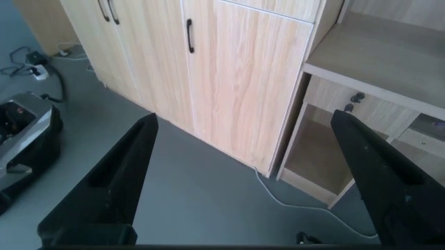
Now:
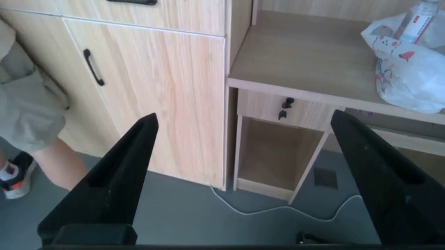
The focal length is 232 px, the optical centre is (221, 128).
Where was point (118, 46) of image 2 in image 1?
[216, 20]
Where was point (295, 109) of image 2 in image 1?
[364, 105]
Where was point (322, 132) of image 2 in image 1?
[387, 136]
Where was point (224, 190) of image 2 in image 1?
[267, 177]
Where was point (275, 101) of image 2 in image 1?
[345, 94]
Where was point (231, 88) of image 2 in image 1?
[304, 73]
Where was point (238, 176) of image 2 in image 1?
[285, 166]
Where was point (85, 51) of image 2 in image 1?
[188, 20]
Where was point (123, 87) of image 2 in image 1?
[208, 57]
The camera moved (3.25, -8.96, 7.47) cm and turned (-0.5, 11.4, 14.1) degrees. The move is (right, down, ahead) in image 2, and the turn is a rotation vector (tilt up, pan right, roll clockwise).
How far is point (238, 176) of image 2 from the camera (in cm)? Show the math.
In image 1: (285, 166)
Lens distortion: small
Without the rotation = (285, 166) rotated by (0.5, -11.4, -14.1) degrees = (244, 152)
Parallax in y = 152 - 176 = -24 px
Pixels from centre = 152 - 128 = 24 px
Depth = (focal length * move down - pixels from centre * move ahead) / parallax = (232 * (-8.96) - 24 * 7.47) / (-24) = (-2078.72 - 179.28) / (-24) = -2258 / (-24) = 94.1 cm
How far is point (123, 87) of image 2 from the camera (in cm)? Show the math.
In image 1: (208, 57)
Lens distortion: small
Without the rotation = (208, 57) rotated by (0.5, -11.4, -14.1) degrees = (143, 63)
Parallax in y = 63 - 87 = -24 px
Pixels from centre = 63 - 128 = -65 px
Depth = (focal length * move down - pixels from centre * move ahead) / parallax = (232 * (-8.96) - (-65) * 7.47) / (-24) = (-2078.72 - (-485.55)) / (-24) = -1593.17 / (-24) = 66.4 cm
